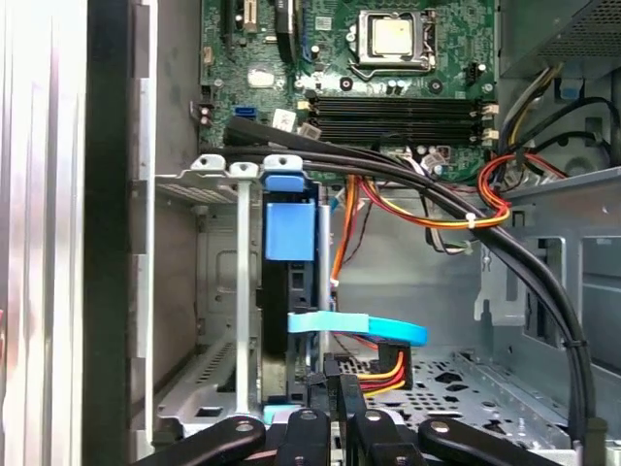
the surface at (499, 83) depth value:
33.2 centimeters
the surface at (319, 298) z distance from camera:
18.8 centimeters
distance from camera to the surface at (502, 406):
23.4 centimeters
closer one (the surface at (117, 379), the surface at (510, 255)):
the surface at (117, 379)
